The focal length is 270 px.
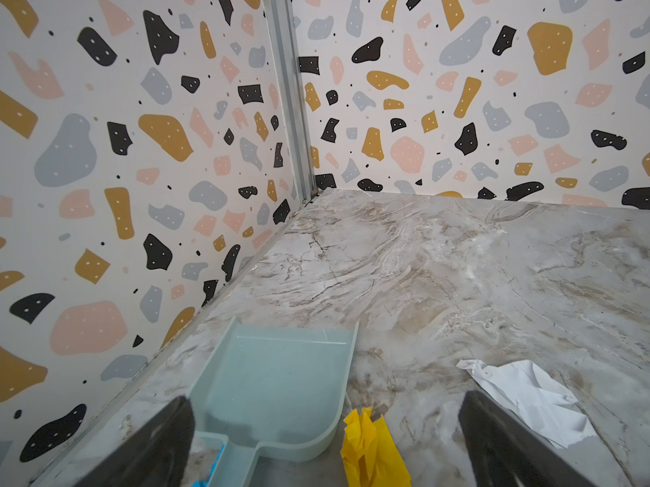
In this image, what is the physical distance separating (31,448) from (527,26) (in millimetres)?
671

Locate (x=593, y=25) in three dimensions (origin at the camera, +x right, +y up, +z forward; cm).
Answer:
(31.3, 23.7, 33.1)

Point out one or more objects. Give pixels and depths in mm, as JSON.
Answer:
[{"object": "dustpan", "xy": [279, 380], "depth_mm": 229}, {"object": "white scrap", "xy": [533, 396], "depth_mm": 181}, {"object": "yellow scrap", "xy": [372, 447], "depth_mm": 171}]

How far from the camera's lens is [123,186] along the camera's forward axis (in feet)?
0.93

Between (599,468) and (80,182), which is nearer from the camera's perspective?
(599,468)

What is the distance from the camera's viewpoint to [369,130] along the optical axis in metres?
0.49

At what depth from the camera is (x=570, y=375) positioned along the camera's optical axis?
20.2 centimetres

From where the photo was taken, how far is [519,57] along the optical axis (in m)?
0.37

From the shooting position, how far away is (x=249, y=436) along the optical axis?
0.20 meters

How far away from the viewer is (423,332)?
0.818 ft

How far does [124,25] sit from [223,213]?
20.9cm

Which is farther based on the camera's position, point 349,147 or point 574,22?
point 349,147

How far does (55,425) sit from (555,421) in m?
0.41

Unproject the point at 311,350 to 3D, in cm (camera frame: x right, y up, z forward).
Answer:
(-1.3, -9.2, 24.8)

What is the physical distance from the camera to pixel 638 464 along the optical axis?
156mm

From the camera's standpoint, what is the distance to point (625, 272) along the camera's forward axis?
277 mm

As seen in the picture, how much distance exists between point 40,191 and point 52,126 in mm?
52

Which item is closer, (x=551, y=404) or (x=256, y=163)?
(x=551, y=404)
